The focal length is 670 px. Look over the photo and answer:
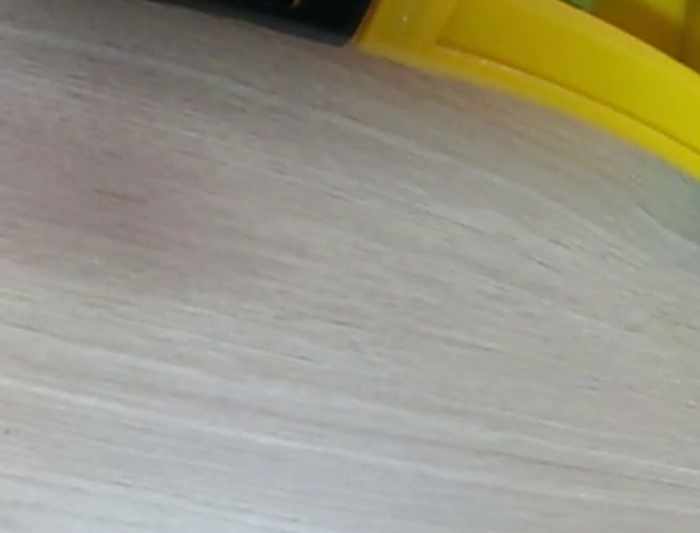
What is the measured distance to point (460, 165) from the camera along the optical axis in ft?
0.616

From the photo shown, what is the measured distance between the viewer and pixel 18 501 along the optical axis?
0.164m

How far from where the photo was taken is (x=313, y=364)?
0.182m

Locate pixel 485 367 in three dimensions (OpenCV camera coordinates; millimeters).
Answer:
(40, 30, 195)

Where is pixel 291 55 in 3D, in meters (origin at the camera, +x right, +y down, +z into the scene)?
(-0.017, -0.057, 0.174)

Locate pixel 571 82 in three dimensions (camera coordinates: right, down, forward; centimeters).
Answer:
(5.2, -4.6, 15.4)

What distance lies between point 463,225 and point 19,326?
0.417 ft

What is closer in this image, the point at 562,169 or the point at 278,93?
the point at 278,93

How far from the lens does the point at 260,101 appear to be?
173 millimetres

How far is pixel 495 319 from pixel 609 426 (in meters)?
0.060

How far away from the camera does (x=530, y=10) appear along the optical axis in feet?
0.457

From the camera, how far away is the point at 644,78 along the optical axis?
15.2cm

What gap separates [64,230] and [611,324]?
168 millimetres

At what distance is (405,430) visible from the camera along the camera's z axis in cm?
19.1

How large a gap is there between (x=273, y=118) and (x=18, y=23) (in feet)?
0.263

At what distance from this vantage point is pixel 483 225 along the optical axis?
0.191 meters

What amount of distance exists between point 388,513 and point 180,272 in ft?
0.305

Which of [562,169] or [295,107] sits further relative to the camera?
[562,169]

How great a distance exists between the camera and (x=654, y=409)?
21.3 centimetres
